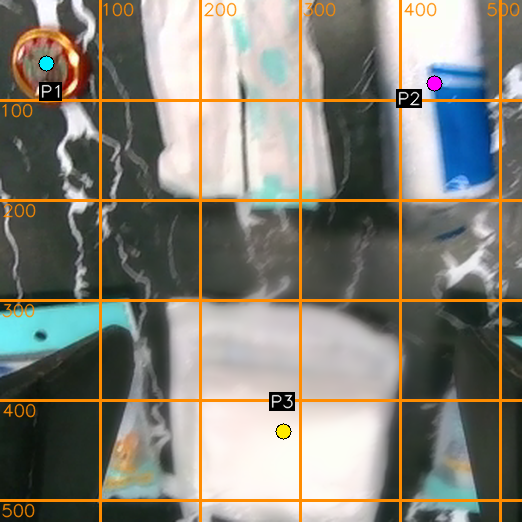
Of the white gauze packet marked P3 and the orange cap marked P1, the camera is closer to the orange cap.
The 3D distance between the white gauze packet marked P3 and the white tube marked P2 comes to 15.0 centimeters.
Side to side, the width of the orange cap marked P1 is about 2.7 centimeters.
